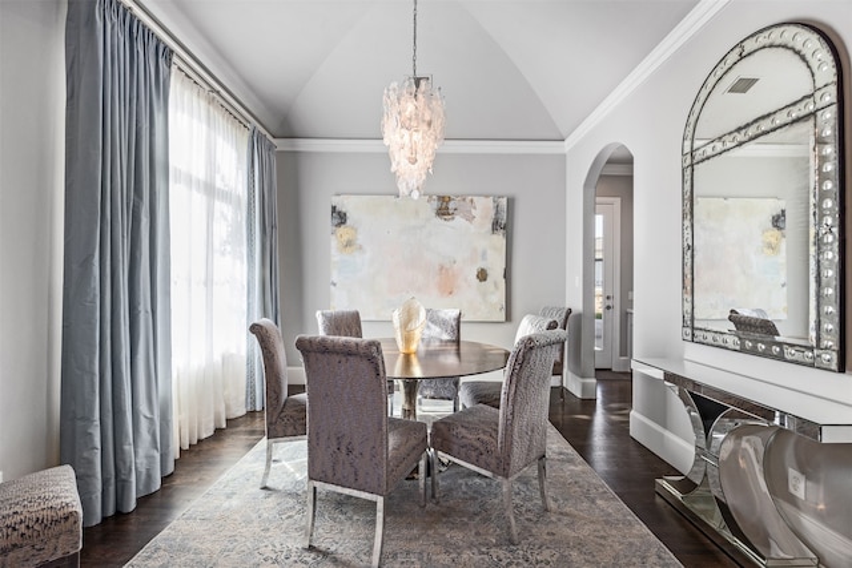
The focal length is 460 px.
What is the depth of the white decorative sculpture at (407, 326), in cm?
292.0
